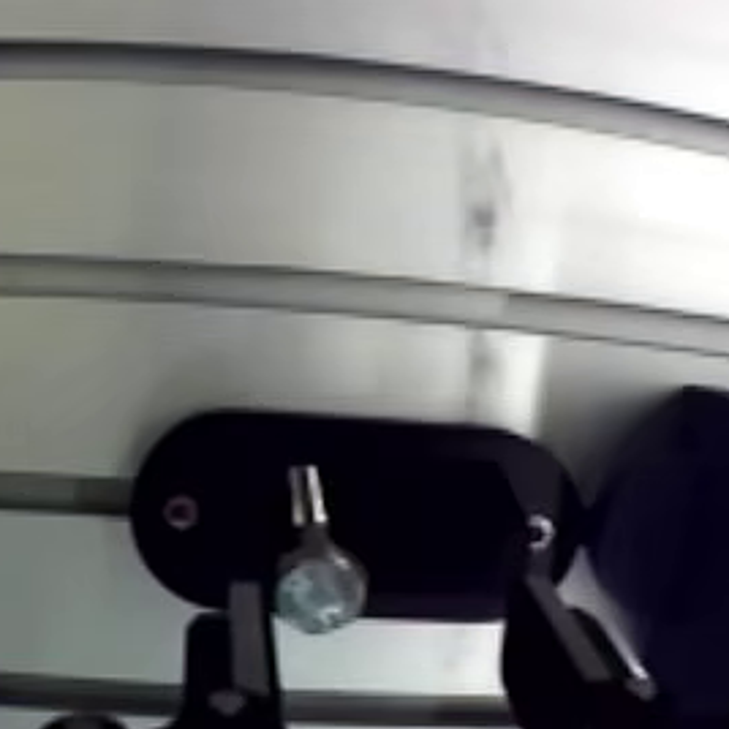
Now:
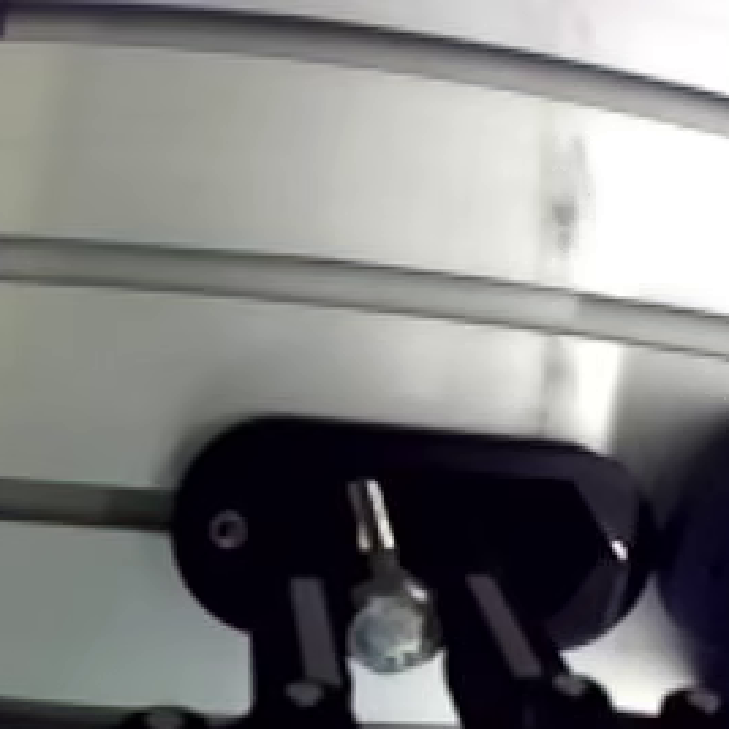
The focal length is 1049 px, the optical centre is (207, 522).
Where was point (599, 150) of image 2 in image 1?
[517, 159]
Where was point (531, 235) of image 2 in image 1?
[454, 238]
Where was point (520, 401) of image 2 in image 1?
[450, 390]
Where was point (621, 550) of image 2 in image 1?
[547, 526]
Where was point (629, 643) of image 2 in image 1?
hidden
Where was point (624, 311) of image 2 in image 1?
[551, 305]
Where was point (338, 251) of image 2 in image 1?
[276, 259]
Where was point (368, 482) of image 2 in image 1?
[307, 467]
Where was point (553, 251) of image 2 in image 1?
[475, 252]
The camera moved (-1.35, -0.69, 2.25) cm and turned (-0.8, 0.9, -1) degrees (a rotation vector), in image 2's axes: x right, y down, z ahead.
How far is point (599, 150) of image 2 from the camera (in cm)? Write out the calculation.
Match in image 1: (517, 159)
Lens distortion: too large to triangulate
Depth by eye ≈ 19.9 cm
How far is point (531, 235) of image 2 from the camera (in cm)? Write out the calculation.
Match in image 1: (454, 238)
Lens distortion: too large to triangulate
Depth by eye ≈ 20.4 cm
